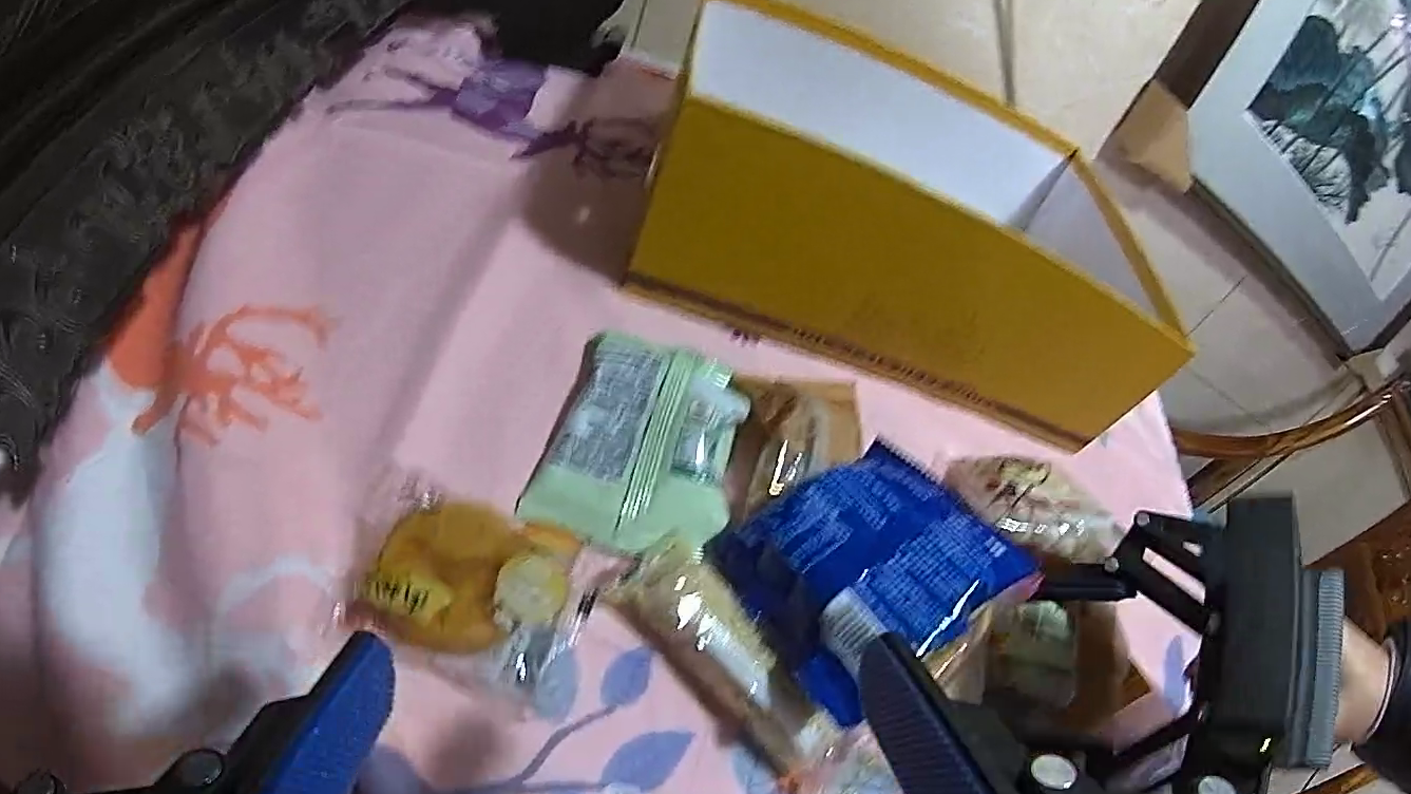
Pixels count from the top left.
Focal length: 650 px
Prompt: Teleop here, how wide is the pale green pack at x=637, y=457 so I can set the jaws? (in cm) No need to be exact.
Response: 7 cm

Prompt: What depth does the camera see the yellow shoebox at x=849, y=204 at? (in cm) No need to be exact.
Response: 26 cm

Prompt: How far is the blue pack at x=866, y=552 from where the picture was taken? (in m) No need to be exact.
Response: 0.22 m

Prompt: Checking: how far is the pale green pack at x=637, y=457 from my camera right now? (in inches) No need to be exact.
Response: 10 in

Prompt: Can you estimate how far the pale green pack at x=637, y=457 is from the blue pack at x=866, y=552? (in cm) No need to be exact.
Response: 10 cm

